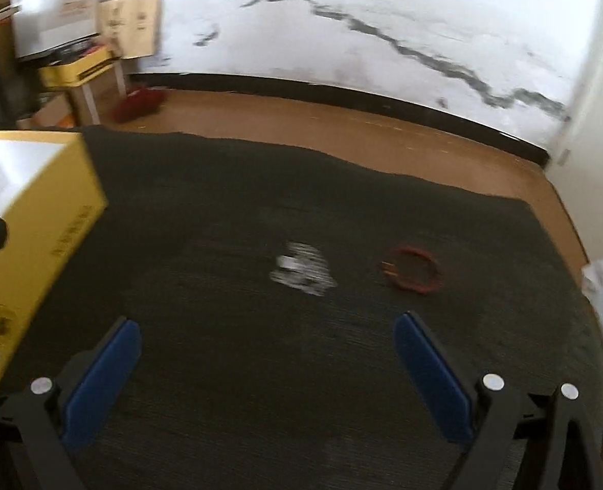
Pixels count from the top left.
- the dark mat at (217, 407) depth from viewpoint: 22.1 cm.
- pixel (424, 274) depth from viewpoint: 32.4 cm.
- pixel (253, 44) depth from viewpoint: 129.5 cm.
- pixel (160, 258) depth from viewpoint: 30.3 cm.
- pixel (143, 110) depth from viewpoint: 130.8 cm.
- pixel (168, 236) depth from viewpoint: 32.2 cm.
